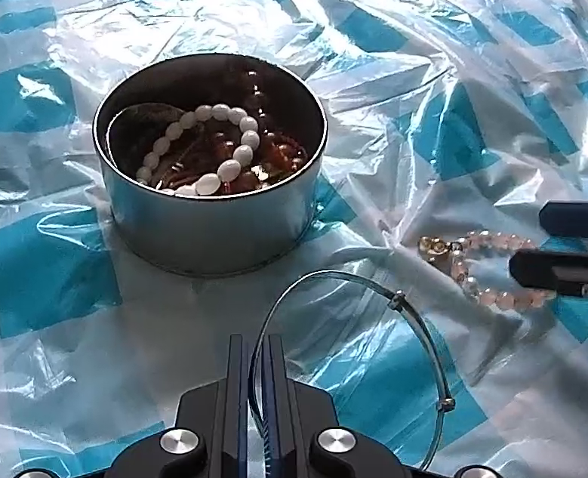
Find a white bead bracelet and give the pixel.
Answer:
[209, 149]

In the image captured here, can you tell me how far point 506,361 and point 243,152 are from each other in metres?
0.142

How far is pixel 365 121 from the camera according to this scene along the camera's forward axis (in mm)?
258

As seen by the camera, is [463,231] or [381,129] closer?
[463,231]

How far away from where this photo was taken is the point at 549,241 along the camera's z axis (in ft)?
0.737

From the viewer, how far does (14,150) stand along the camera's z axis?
0.201 meters

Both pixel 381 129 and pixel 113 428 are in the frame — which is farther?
pixel 381 129

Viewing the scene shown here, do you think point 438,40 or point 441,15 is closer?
point 438,40

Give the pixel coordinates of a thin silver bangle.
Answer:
(414,320)

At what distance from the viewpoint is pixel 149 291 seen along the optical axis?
7.29 inches

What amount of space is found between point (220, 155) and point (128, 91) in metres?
0.053

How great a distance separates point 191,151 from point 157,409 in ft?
0.390

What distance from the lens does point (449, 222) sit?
8.84 inches

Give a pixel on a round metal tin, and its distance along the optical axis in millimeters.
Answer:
[213,224], 170 millimeters

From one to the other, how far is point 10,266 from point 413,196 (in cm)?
19.1

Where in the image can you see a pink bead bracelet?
(484, 269)

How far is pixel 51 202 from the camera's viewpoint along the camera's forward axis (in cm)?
19.4

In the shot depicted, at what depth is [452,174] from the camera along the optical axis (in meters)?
0.243

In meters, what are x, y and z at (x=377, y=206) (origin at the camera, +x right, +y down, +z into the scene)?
(0.040, -0.015, 0.221)

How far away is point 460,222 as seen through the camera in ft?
0.745

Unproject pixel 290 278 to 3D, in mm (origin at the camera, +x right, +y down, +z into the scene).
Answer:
(-1, 16, 195)
